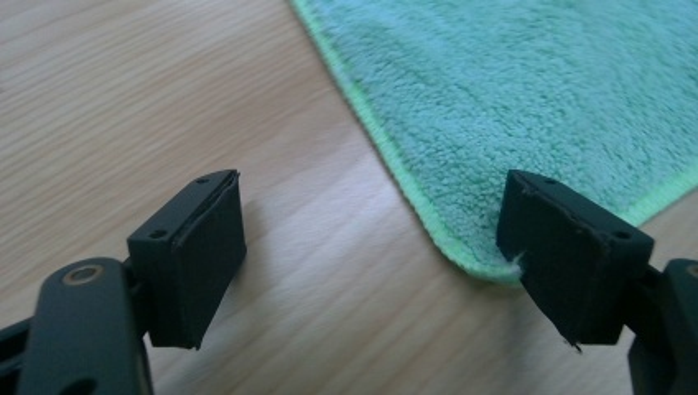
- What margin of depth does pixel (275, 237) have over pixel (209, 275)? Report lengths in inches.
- It's 1.2 inches farther away.
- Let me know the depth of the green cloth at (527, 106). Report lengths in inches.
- 4.4 inches, roughly.
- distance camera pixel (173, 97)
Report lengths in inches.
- Maybe 4.7 inches.
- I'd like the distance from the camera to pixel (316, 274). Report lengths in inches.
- 4.0 inches or so.
